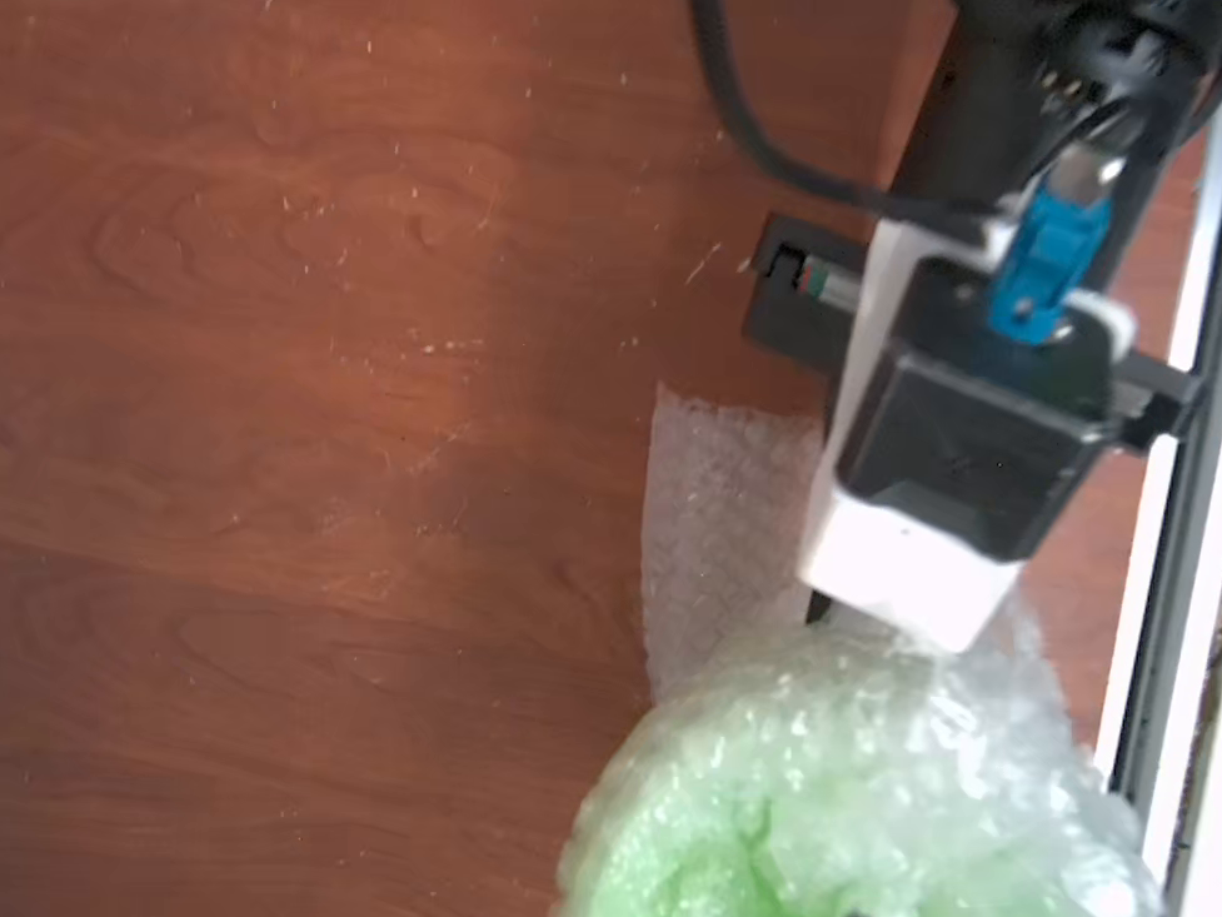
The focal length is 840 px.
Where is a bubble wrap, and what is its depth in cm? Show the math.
Position in the image: (853, 772)
Opposite edges: (559, 905), (1157, 905)
Apparent span = 1157 - 559 = 598 px
Actual span ≈ 10.1 cm
Depth = focal length × actual span / apparent span = 840 × 10.1 / 598 = 14.2 cm
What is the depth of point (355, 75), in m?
0.317
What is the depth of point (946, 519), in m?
0.121
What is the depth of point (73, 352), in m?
0.322
